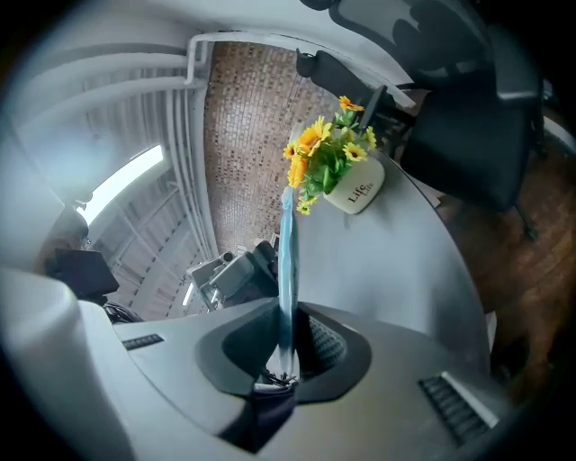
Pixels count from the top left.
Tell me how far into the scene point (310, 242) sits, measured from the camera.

The depth is 20.1 in.

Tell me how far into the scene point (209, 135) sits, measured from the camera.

The depth is 66.2 in.

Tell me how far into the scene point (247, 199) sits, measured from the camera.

The depth is 100.5 in.

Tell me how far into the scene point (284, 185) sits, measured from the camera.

The depth is 86.9 in.

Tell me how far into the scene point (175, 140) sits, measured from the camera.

The depth is 52.7 in.

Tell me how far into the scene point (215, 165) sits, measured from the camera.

The depth is 81.1 in.

